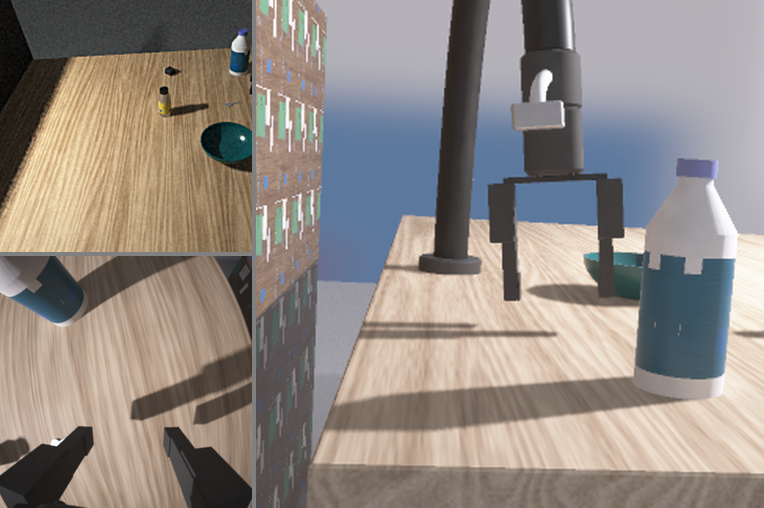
I'd like to know how much farther the surface at (x=69, y=327) is than the bottle at (x=39, y=286) from where the camera is. The surface at (x=69, y=327) sits 9.4 centimetres further back.
How far does the surface at (x=145, y=347) lie from the point of view of this shot? It's 19.0 centimetres away.
What is the distance between the bottle at (x=39, y=286) and the surface at (x=35, y=355), measured point to point? About 13.1 centimetres apart.
Which is nearer to us in this shot, the surface at (x=53, y=407) or the surface at (x=244, y=346)? Looks like the surface at (x=244, y=346).
How much distance separates the camera from the surface at (x=130, y=346)? The depth is 19.4 centimetres.
dist the surface at (x=145, y=347) to the surface at (x=118, y=450)? It's about 13.9 centimetres.
Estimate the distance between the camera and the surface at (x=35, y=355). The camera is 22.1 centimetres from the surface at (x=35, y=355).
